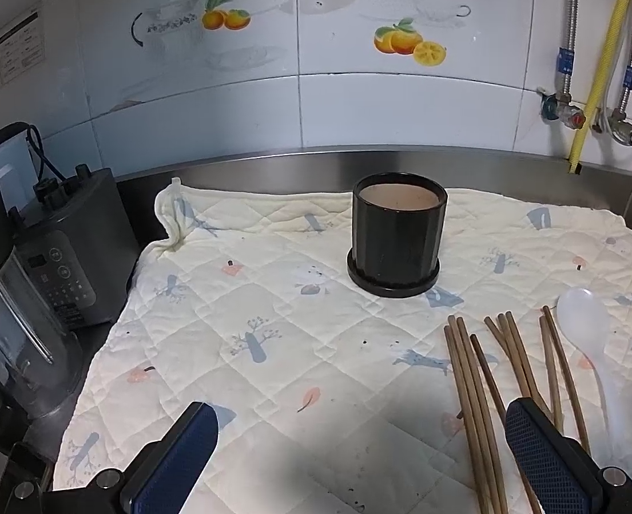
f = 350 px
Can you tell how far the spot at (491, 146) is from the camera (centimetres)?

48.7 centimetres from the camera.

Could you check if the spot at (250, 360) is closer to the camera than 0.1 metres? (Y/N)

N.

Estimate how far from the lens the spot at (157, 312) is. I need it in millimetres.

Roughly 398 millimetres from the viewpoint.

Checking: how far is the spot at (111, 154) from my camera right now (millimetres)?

Close to 484 millimetres.

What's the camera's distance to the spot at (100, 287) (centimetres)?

The depth is 37.6 centimetres.

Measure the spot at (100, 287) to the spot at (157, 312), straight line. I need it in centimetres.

That's roughly 8.2 centimetres.

